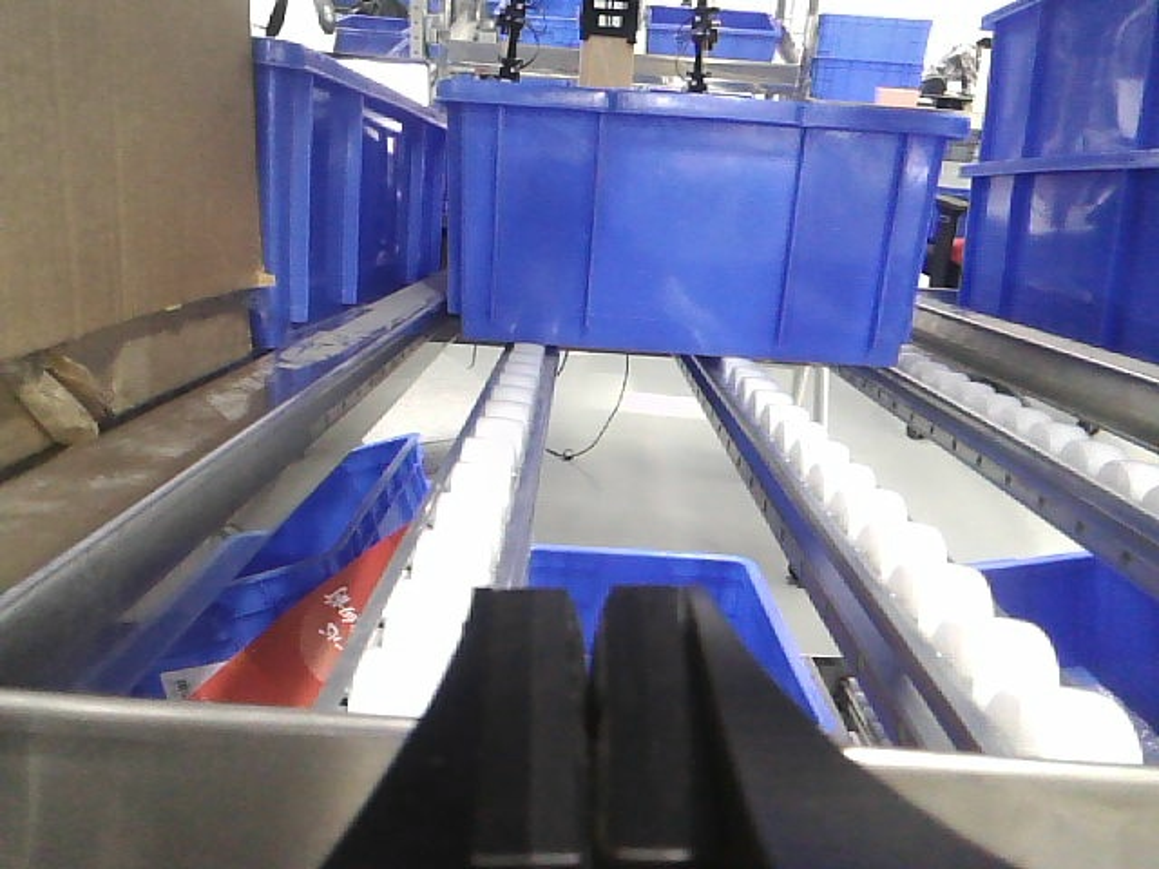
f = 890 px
### Does the blue bin near (x=698, y=200) measure less than 0.1 m from side to side? Write 1 for yes and 0 for no.
0

### Tell me how long the blue bin near (x=698, y=200) is, end to end. Give it in meters. Number only.
0.339

### How far apart are the blue bin near (x=698, y=200) and the carton near (x=118, y=162) in real space, point to point? Give it in meters. Number only.
0.376

### Order the blue bin near (x=698, y=200) and the carton near (x=118, y=162) by distance to the camera: which is closest?
carton

